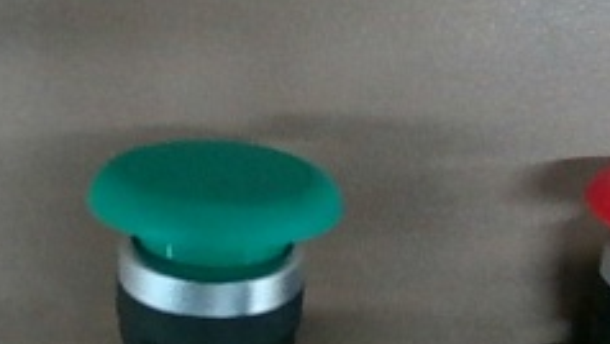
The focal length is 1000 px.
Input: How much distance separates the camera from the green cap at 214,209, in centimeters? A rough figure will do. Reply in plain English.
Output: Roughly 15 centimetres from the viewpoint.
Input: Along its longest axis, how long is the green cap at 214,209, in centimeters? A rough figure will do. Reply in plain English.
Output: That's around 4 centimetres.
